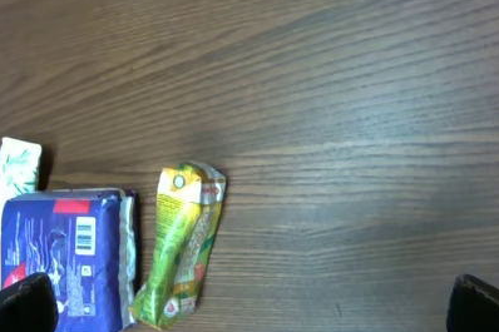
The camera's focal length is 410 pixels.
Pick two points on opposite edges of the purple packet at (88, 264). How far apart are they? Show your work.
Physical size ~ 13.4 cm
Opposite edges: (1, 264), (136, 264)
Apparent size = 136 - 1 = 135 px
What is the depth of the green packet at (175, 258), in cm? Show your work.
Physical size ~ 14.2 cm
Opposite edges: (160, 328), (197, 163)
Apparent size = sqrt((197 - 160)**2 + (328 - 163)**2) = 169 px
Depth = focal length * physical size / apparent size = 410 * 14.2 / 169 = 34.4 cm
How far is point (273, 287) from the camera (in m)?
0.365
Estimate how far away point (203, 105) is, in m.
0.397
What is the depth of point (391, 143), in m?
0.343
